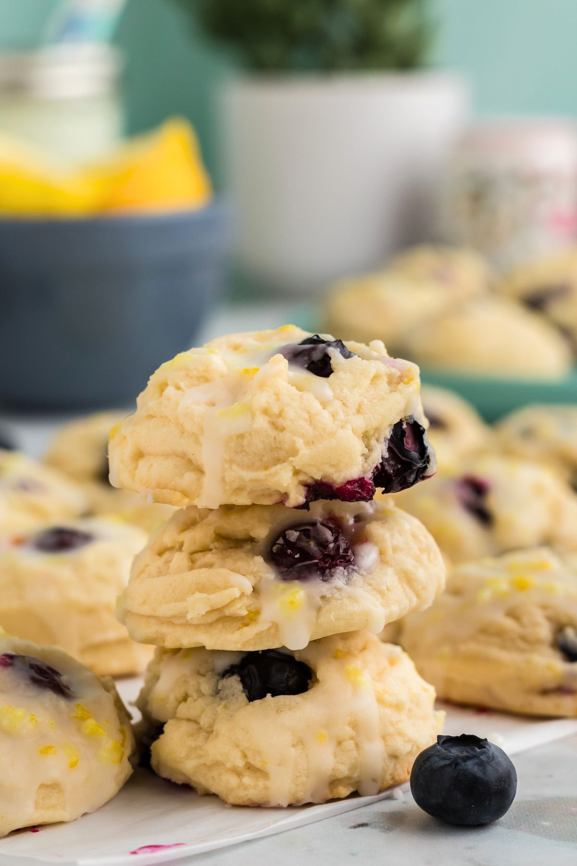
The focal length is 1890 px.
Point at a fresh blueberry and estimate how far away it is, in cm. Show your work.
Pixel: (464, 780)
Endpoints: (411, 773), (516, 786)
Size in the image = √((516 - 411)² + (786 - 773)²) = 106 px
True size ≈ 1.7 cm
Depth = focal length × true size / size in the image = 1890 × 1.7 / 106 = 30.3 cm
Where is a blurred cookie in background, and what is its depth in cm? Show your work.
Pixel: (405, 294)
Endpoints: (327, 324), (484, 263)
Size in the image = √((484 - 327)² + (324 - 263)²) = 168 px
True size ≈ 5.7 cm
Depth = focal length × true size / size in the image = 1890 × 5.7 / 168 = 64.1 cm
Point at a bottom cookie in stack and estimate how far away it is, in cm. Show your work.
Pixel: (289, 719)
Endpoints: (146, 722), (442, 714)
Size in the image = √((442 - 146)² + (722 - 714)²) = 296 px
True size ≈ 4.9 cm
Depth = focal length × true size / size in the image = 1890 × 4.9 / 296 = 31.3 cm
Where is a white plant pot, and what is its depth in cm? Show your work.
Pixel: (335, 169)
Endpoints: (237, 235), (465, 86)
Size in the image = √((465 - 237)² + (235 - 86)²) = 272 px
True size ≈ 11.1 cm
Depth = focal length × true size / size in the image = 1890 × 11.1 / 272 = 77.1 cm
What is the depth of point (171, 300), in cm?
58.9
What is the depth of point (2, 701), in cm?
30.4
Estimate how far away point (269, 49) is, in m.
0.77
